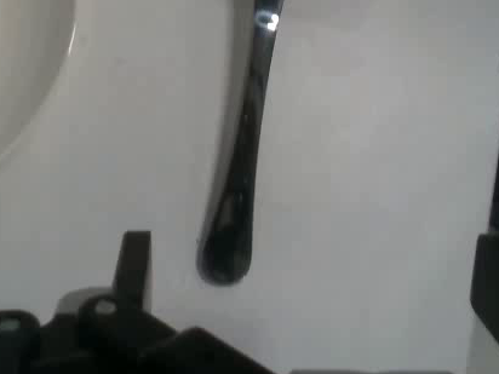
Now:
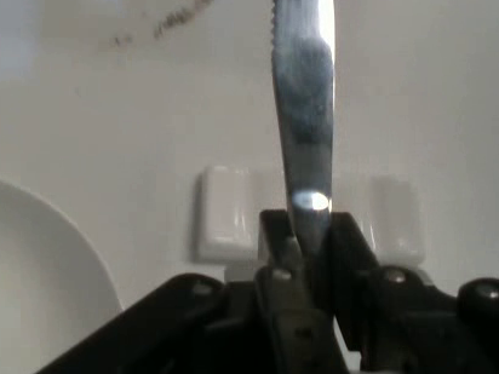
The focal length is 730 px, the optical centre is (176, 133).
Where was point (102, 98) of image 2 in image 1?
out of view
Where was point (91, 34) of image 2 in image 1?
out of view
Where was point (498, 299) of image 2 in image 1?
on the gripper
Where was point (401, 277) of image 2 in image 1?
on the gripper
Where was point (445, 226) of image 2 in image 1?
out of view
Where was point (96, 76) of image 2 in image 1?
out of view
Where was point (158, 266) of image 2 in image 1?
out of view
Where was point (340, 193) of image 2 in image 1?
out of view
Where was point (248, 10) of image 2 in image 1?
out of view
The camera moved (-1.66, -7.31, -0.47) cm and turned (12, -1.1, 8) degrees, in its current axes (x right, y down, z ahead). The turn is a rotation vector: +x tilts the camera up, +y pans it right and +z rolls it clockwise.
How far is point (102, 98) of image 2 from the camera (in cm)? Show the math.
Same point in image 1: out of view, so can't triangulate
Estimated depth ≈ 36.8 cm
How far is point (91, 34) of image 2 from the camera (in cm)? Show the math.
Same point in image 1: out of view, so can't triangulate
Estimated depth ≈ 38.2 cm
